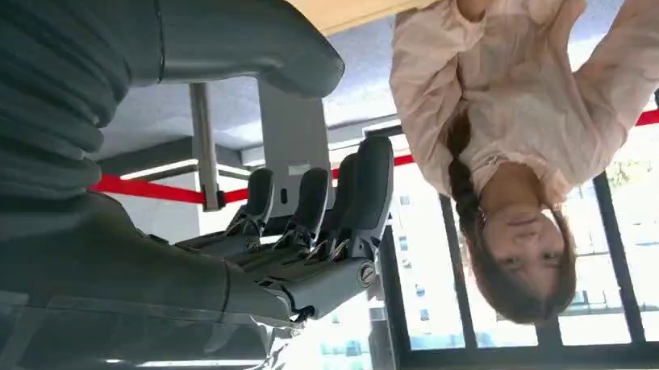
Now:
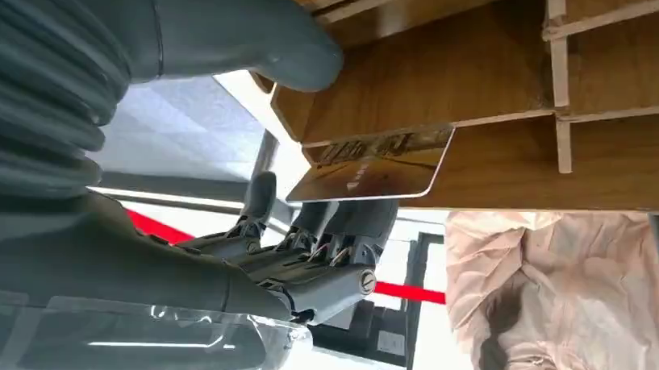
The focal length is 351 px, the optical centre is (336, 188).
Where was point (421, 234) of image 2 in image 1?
[368, 135]
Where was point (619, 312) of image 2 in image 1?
[542, 97]
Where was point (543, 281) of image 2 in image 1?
[482, 98]
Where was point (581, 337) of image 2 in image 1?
[520, 127]
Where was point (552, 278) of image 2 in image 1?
[489, 92]
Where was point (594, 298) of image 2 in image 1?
[522, 94]
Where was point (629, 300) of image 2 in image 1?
[547, 85]
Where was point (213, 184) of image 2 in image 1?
[149, 152]
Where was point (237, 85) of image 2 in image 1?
out of view
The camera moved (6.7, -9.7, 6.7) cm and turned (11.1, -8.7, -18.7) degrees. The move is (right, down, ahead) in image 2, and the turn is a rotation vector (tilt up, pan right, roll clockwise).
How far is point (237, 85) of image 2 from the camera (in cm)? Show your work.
Same point in image 1: out of view, so can't triangulate
Depth: about 35.0 cm
